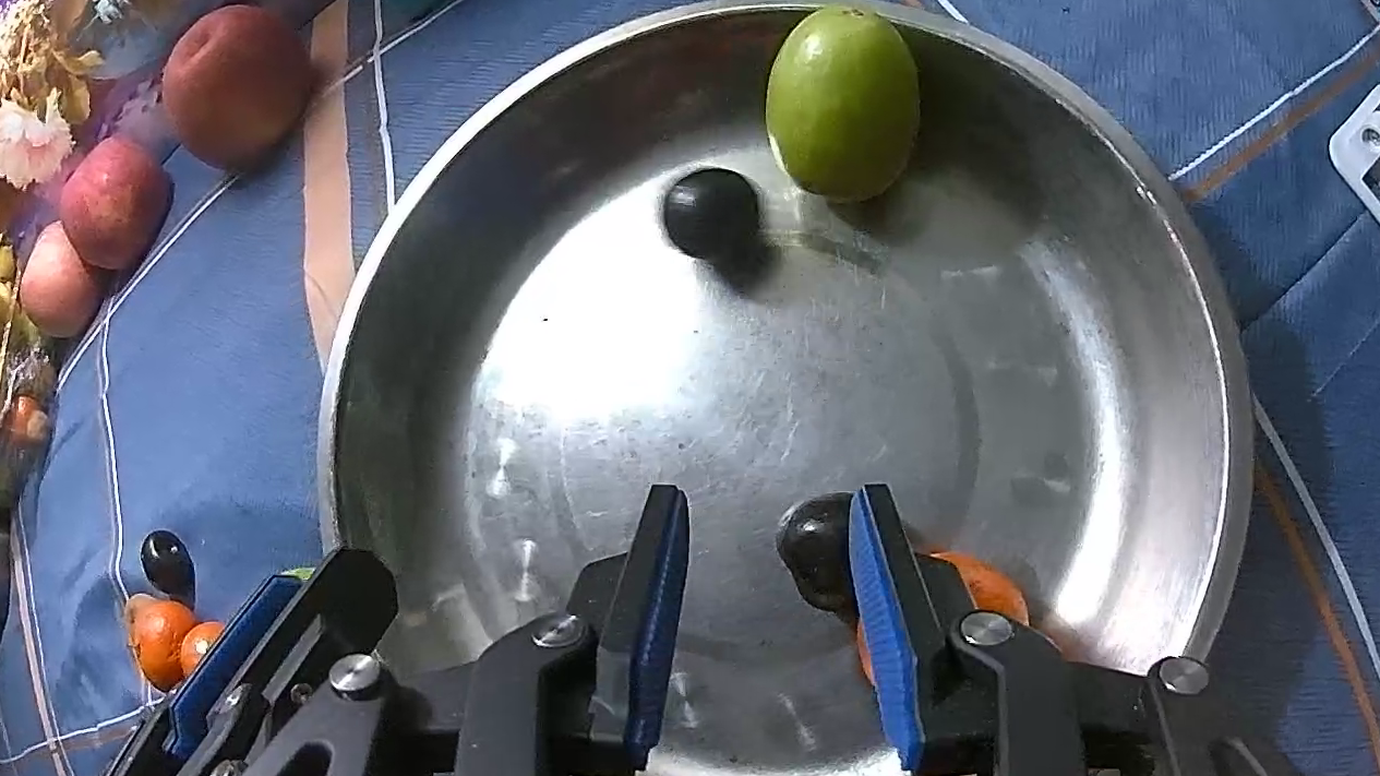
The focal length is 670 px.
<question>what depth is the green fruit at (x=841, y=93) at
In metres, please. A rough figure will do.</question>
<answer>about 0.15 m</answer>
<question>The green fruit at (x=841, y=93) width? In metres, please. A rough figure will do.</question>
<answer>about 0.04 m</answer>
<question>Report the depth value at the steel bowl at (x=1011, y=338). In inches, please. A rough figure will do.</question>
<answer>about 7 in</answer>
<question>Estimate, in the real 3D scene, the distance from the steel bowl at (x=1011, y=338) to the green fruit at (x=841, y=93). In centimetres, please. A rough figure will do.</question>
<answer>about 8 cm</answer>
